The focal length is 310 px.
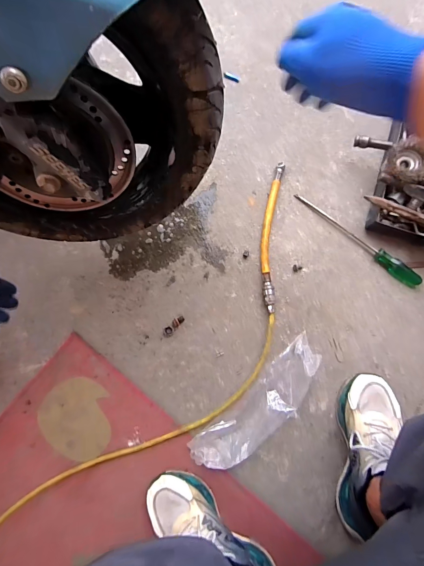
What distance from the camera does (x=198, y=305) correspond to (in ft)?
1.975

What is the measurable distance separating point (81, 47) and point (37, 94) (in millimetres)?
47

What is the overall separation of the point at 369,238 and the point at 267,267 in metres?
0.219

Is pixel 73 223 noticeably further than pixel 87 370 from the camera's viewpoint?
No

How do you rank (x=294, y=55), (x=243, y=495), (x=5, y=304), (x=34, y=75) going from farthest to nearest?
(x=243, y=495) > (x=5, y=304) > (x=294, y=55) > (x=34, y=75)

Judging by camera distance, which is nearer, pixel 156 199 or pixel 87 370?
pixel 156 199

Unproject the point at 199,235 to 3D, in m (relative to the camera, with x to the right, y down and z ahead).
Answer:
(-0.026, -0.095, 0.619)

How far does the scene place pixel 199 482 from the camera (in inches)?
20.99

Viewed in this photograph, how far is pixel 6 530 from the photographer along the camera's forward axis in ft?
1.622

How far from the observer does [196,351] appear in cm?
58.7

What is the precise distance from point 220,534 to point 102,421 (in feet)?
0.865

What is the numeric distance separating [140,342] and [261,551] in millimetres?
402

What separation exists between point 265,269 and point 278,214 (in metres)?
0.121

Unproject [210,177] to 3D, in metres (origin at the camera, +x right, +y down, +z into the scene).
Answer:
(-0.003, -0.216, 0.633)

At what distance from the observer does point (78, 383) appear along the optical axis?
1.845ft

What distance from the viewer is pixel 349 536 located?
0.507m

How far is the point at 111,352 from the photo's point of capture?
60.6 cm

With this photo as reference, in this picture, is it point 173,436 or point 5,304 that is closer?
point 5,304

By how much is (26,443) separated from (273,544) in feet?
1.513

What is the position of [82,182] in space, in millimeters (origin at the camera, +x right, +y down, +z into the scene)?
(-131, -101, 312)

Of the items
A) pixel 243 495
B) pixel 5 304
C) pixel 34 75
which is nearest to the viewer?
pixel 34 75

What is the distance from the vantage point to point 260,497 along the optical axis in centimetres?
53.5

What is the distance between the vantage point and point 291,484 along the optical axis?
1.790ft
